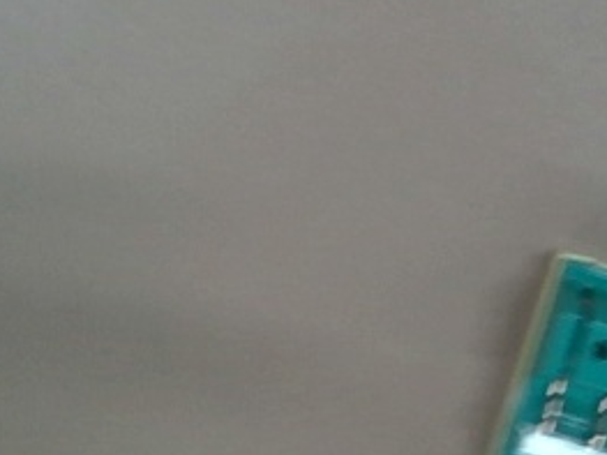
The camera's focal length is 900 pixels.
> How far is the switch at (578, 391) away from the spot at (481, 248)? Reply in plain English.
That's roughly 0.079 m.
> how far away is the switch at (578, 391) from the camera in this shot
Reply in plain English.
0.356 m.
> Let me check the distance from the spot at (361, 137) to the spot at (358, 259). Reply in plain English.
Straight line: 0.056 m.
> How far do you reckon the spot at (305, 384) is from the spot at (476, 296)? Reply in plain English.
About 0.089 m apart.
> Under 0.7 m from the camera, the spot at (481, 248)?
yep
> Say whether the spot at (580, 292) is located less than 0.2 m from the camera that shot this.
nope
> please estimate depth for the spot at (305, 384)
Reply in plain English.
The depth is 0.420 m.
> Depth of the spot at (432, 315) from the viewer? Reply in plain English.
It's about 0.407 m away.
